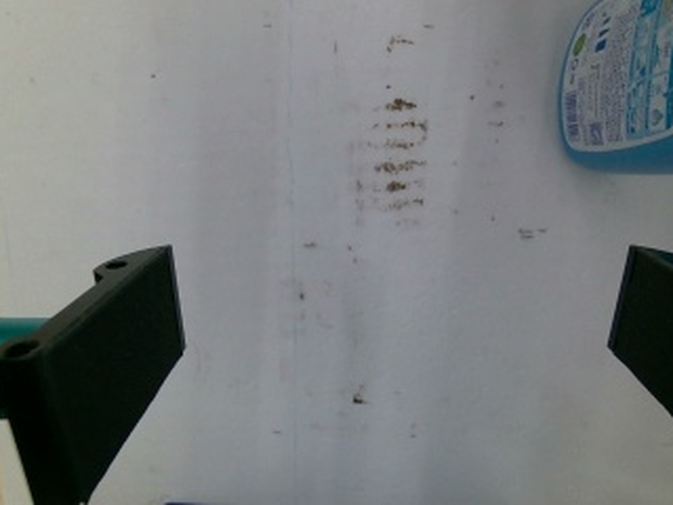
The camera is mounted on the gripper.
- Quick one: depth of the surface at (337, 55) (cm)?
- approx. 25.3 centimetres
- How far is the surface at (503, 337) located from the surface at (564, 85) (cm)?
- approx. 14.7 centimetres
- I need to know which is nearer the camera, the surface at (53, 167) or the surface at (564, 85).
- the surface at (564, 85)
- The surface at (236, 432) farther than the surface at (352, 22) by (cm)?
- approx. 5.1 centimetres
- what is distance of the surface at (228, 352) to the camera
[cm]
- approx. 29.0 centimetres
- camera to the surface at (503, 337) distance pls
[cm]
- approx. 27.4 centimetres
